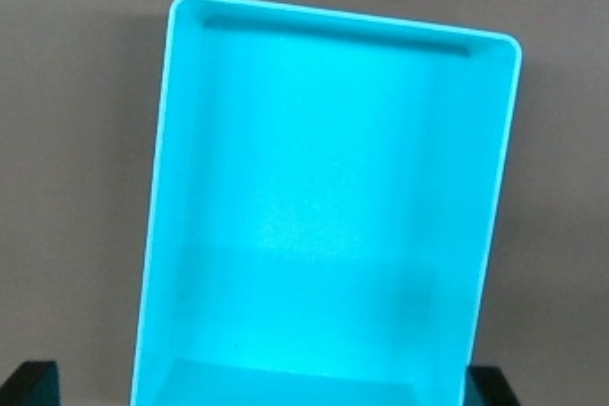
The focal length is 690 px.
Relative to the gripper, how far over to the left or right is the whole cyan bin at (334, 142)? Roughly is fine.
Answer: Looks like 3 cm to the right.
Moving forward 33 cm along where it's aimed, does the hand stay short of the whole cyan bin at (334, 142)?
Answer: Yes.
